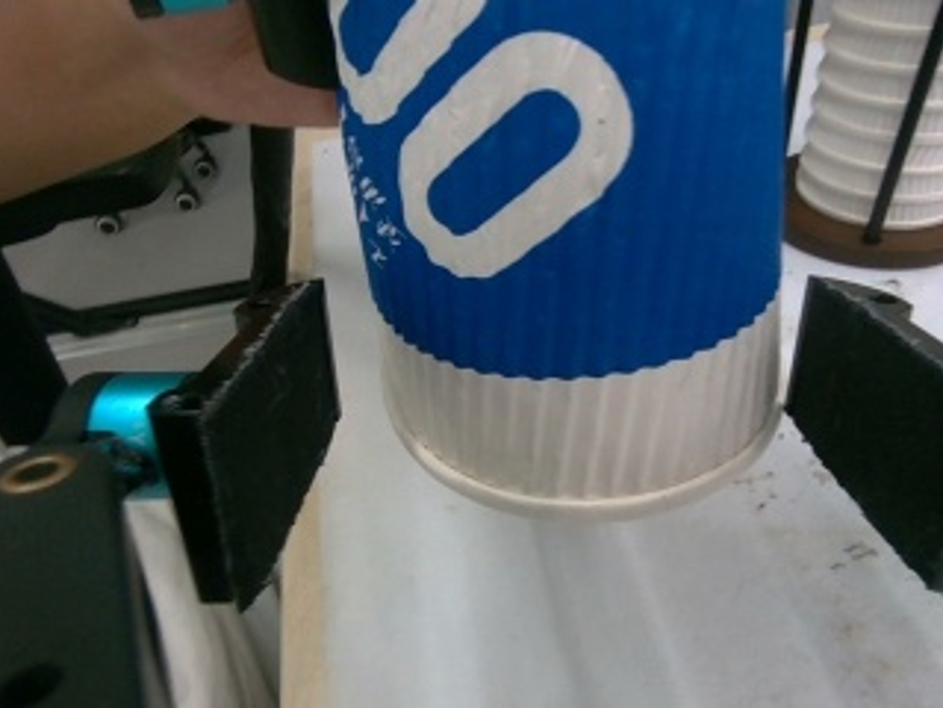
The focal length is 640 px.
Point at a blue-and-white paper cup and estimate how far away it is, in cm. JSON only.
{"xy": [561, 125], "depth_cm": 8.3}
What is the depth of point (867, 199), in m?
0.291
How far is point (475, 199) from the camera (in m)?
0.089
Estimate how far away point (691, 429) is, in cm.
10.3
